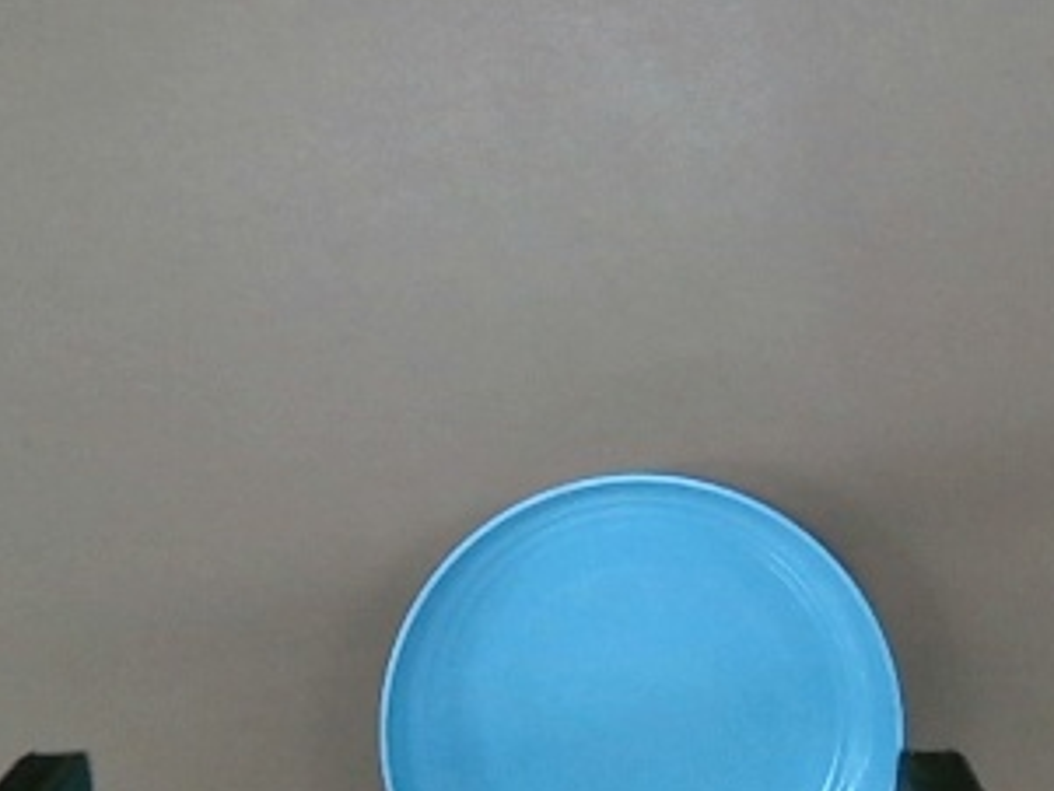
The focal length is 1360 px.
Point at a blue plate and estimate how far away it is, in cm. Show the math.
Location: (639, 708)
Edge pixels: (383, 735), (901, 735)
Apparent size = 901 − 383 = 518 px
True size ≈ 19.7 cm
Depth = focal length × true size / apparent size = 1360 × 19.7 / 518 = 51.7 cm
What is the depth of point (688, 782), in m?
0.529
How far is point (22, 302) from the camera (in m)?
0.541
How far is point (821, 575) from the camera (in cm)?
51.6
